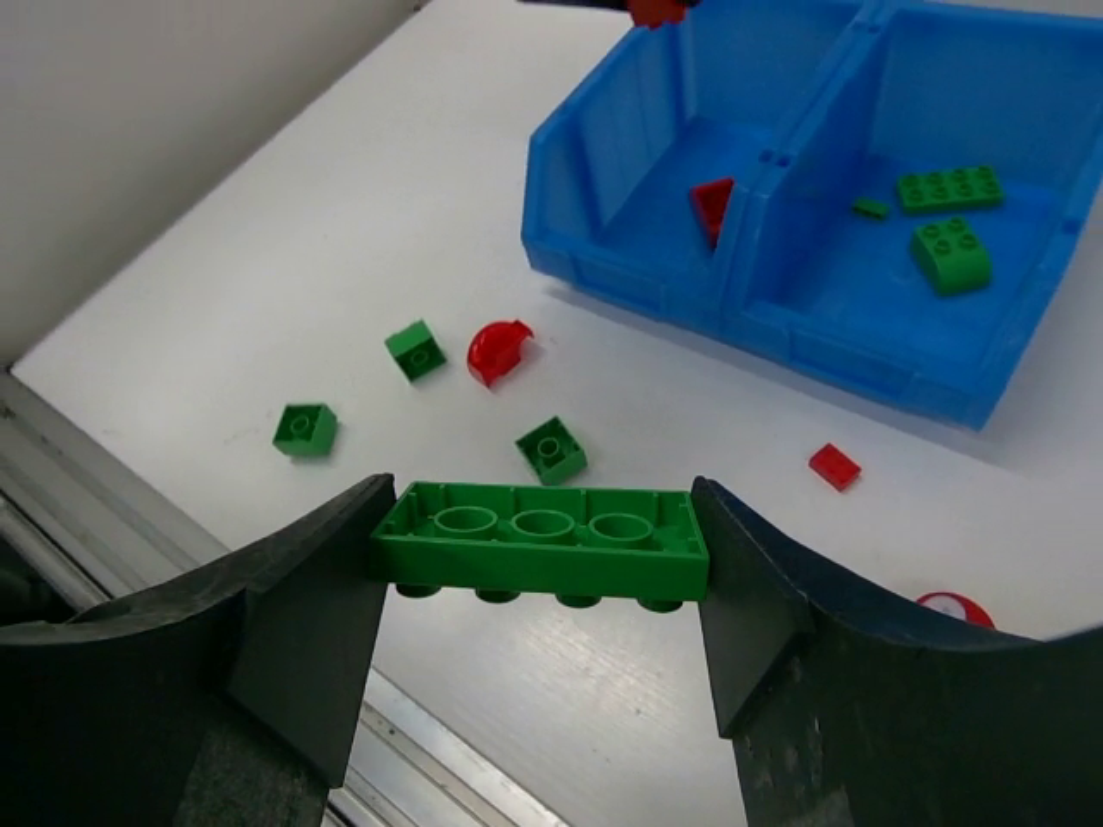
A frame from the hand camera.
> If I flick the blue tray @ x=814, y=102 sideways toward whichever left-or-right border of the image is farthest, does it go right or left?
Left.
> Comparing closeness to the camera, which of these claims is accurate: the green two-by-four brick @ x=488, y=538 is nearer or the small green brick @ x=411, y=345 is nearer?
The green two-by-four brick is nearer.
